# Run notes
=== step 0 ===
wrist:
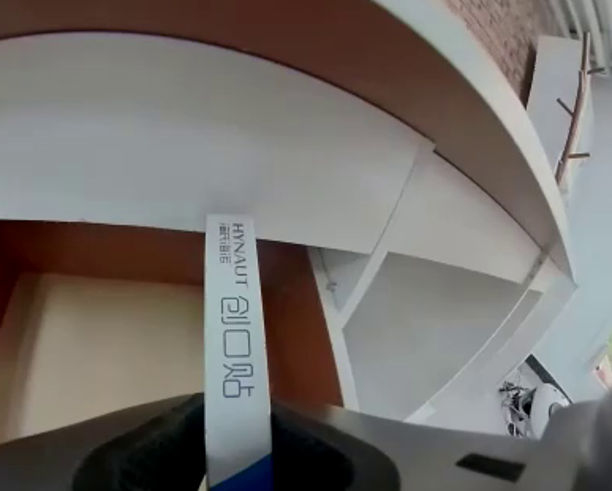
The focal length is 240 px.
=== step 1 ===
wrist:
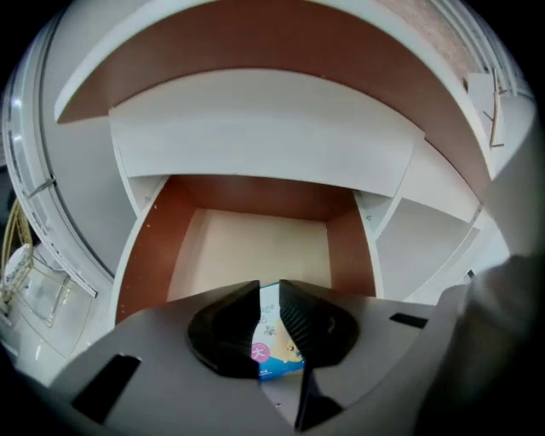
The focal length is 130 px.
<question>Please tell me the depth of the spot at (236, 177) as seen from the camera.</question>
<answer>7.0 inches</answer>
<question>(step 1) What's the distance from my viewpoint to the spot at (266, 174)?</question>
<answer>4.0 inches</answer>
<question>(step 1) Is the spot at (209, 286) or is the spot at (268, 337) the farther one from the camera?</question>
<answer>The spot at (209, 286)</answer>
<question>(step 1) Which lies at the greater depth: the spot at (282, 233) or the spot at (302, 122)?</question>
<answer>The spot at (282, 233)</answer>
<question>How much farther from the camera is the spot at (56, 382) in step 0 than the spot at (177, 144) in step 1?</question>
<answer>0.9 inches</answer>
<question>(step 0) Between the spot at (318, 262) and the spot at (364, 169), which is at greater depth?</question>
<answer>The spot at (318, 262)</answer>
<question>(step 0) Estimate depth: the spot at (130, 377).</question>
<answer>5.7 inches</answer>
